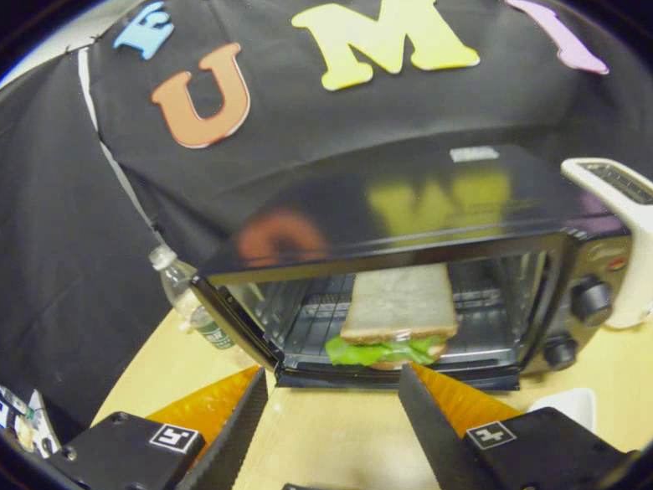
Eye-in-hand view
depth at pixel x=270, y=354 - 282 millimeters.
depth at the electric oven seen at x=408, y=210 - 219 millimeters.
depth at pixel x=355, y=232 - 211 millimeters.
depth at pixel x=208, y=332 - 315 millimeters.
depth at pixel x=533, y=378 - 190 millimeters.
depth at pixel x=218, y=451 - 57 millimeters.
